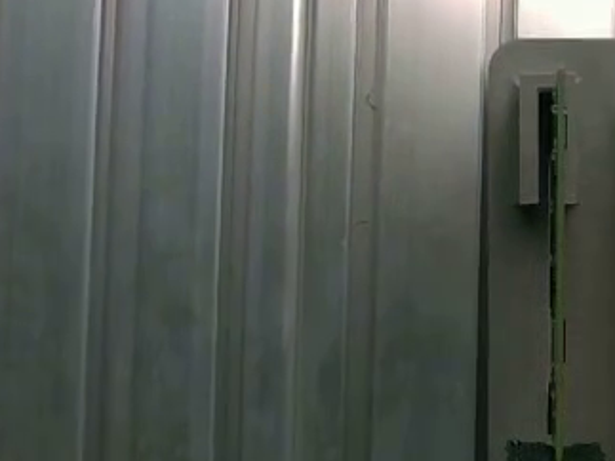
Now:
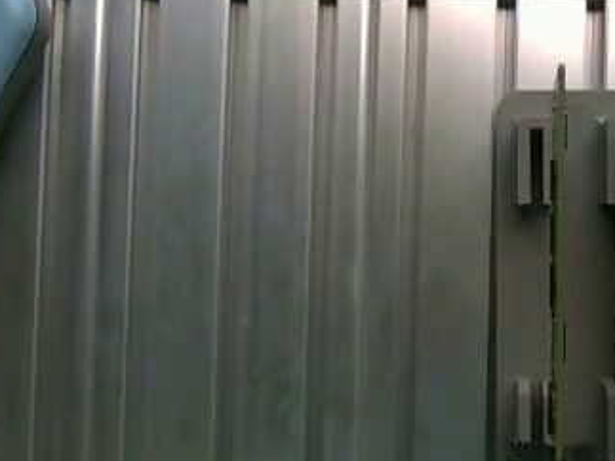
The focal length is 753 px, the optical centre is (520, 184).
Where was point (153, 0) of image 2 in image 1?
out of view
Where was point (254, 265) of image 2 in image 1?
[138, 292]
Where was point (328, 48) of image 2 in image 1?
out of view
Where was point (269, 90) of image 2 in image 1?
[162, 40]
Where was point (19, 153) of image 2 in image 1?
out of view
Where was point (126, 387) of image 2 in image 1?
out of view
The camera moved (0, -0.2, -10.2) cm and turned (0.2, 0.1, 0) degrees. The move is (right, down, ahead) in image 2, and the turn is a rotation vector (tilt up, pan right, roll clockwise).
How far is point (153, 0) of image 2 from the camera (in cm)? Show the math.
In image 1: out of view, so can't triangulate
Depth ≈ 33.5 cm
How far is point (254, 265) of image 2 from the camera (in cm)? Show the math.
In image 1: (138, 292)
Lens distortion: small
Without the rotation = (138, 292) rotated by (-0.2, -0.1, 0) degrees = (136, 295)
Shift in x = 136 - 254 = -118 px
Pixels from centre = 136 - 520 = -384 px
Depth = (focal length * move right - pixels from centre * move ahead) / shift = (753 * 0 - (-384) * (-10.2)) / (-118) = (0 - 3916.8) / (-118) = -3916.8 / (-118) = 33.2 cm
